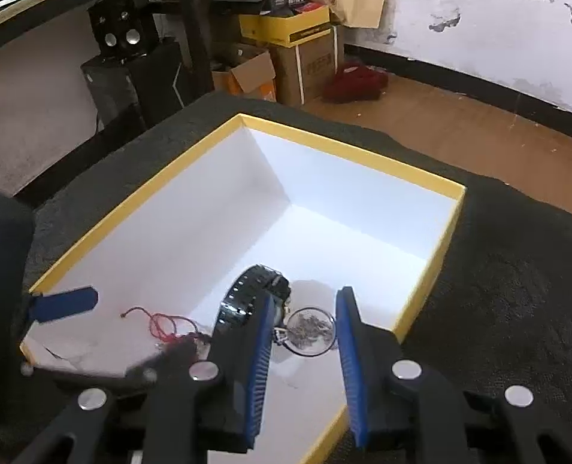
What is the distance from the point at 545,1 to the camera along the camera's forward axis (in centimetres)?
88.6

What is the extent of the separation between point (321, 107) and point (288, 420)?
1334 mm

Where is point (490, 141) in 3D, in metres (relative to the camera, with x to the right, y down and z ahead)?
(0.758, -0.331, 1.180)

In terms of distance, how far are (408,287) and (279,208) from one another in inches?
6.67

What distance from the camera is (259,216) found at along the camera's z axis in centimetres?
41.2

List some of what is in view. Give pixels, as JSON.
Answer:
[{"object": "silver chain", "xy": [311, 328]}]

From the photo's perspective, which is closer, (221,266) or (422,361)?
(422,361)

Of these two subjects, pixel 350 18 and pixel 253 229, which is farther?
pixel 350 18

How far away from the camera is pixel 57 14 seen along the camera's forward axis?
57.0 centimetres

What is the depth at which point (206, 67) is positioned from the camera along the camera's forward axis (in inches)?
38.45

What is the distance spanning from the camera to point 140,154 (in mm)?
535

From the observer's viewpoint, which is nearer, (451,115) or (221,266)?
(221,266)

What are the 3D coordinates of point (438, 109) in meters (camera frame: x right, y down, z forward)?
(0.618, -0.494, 1.340)

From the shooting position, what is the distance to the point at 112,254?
0.307m

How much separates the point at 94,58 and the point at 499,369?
1.368 m

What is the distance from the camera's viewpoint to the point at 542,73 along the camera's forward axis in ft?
3.559

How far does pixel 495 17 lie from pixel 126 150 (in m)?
1.383

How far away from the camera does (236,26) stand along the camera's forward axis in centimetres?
130.4
